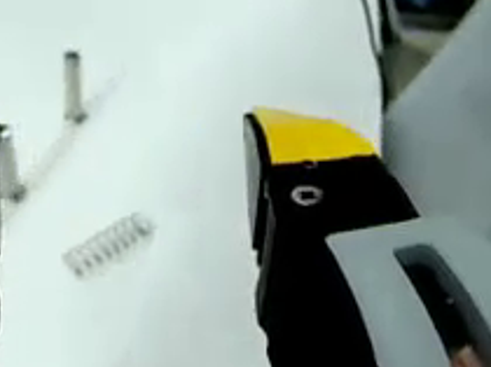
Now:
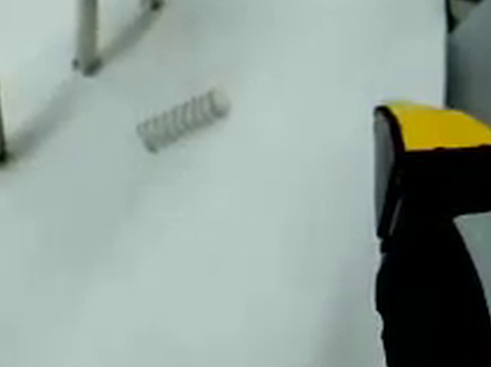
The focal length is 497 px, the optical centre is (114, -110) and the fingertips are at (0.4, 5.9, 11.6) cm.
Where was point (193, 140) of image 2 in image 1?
[119, 263]
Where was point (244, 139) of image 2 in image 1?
[170, 259]
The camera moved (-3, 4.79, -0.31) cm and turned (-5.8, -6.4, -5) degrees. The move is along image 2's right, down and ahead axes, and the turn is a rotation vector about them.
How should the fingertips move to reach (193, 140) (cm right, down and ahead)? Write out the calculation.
In image 1: (119, 263)
Lens distortion: too large to triangulate
Depth by eye ≈ 23.7 cm
Right of the camera ≈ 4.2 cm
Down from the camera ≈ 13.2 cm
From the fingertips = (right, down, depth) − fingertips = (4.2, 13.2, 23.7) − (0.4, 5.9, 11.6) = (3.8, 7.3, 12.1) cm
Would the fingertips close on that exact spot? no
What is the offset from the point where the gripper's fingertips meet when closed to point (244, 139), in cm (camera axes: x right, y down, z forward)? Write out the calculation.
In image 1: (170, 259)
Lens distortion: too large to triangulate
Depth by eye ≈ 23.7 cm
Right of the camera ≈ 7.0 cm
Down from the camera ≈ 13.4 cm
From the fingertips = (right, down, depth) − fingertips = (7.0, 13.4, 23.7) − (0.4, 5.9, 11.6) = (6.6, 7.5, 12.1) cm
Would the fingertips close on that exact spot? no
